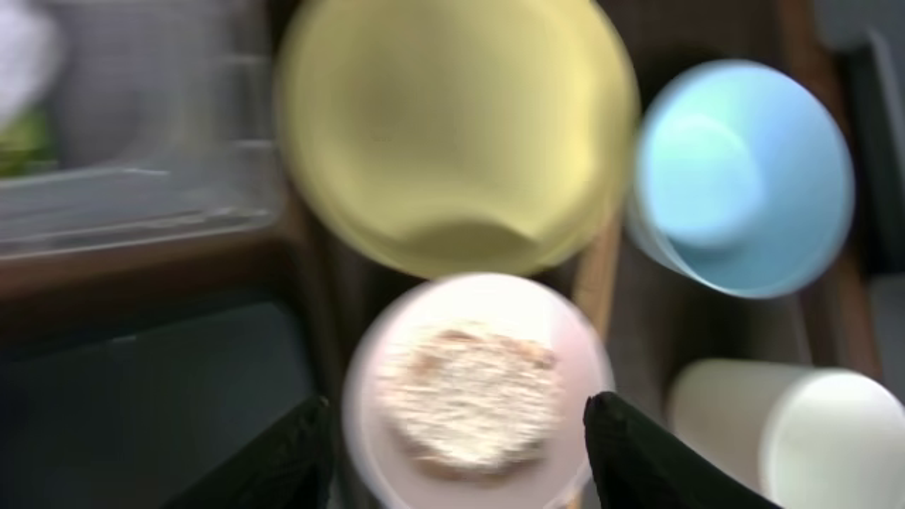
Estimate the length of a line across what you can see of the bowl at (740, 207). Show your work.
True size ≈ 11.8 cm
Edge pixels: (722, 291), (767, 68)
Size in pixels = √((767 − 722)² + (291 − 68)²) = 227 px
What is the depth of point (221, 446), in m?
0.234
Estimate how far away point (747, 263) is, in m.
0.250
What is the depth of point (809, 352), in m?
0.287
